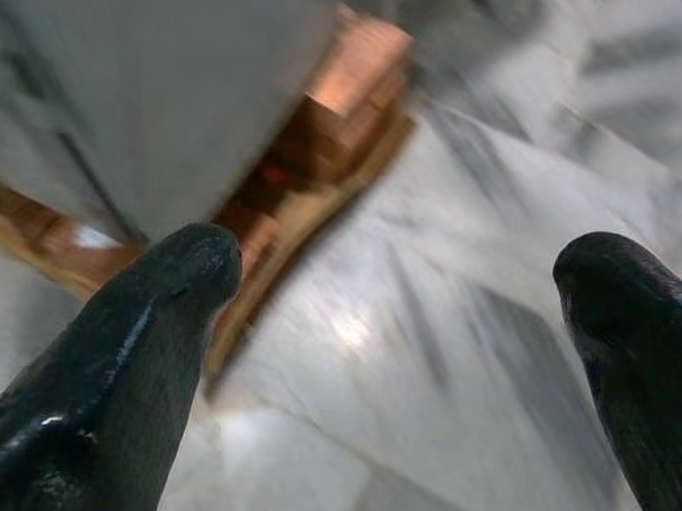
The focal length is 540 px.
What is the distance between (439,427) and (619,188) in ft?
1.738

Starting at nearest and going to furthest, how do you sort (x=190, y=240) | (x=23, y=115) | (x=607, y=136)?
(x=190, y=240) → (x=23, y=115) → (x=607, y=136)

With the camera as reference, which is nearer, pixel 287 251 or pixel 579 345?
pixel 579 345

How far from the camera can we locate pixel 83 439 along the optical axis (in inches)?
2.28

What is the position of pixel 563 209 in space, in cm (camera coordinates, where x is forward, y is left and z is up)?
(89.7, -37.9, 7.9)

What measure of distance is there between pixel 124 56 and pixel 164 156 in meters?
0.117

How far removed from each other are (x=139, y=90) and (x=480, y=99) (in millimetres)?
724

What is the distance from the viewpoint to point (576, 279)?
3.70 inches

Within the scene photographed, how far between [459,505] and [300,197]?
0.498 m

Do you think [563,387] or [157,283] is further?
[563,387]

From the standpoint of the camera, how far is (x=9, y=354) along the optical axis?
768 millimetres

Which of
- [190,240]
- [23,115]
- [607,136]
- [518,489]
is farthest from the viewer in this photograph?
[607,136]

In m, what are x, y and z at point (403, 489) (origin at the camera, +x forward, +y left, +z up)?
(0.708, -0.083, -0.306)

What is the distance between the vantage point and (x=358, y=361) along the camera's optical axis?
2.542 ft

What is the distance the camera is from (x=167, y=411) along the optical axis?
0.250 feet

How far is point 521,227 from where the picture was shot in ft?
2.886

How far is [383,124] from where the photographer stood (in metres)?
0.874

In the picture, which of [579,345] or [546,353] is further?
[546,353]

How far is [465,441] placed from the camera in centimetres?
74.0

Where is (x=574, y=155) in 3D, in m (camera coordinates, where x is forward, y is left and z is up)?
(0.944, -0.420, 0.181)

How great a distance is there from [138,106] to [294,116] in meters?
0.380

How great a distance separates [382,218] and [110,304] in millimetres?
810

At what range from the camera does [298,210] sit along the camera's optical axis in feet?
2.774
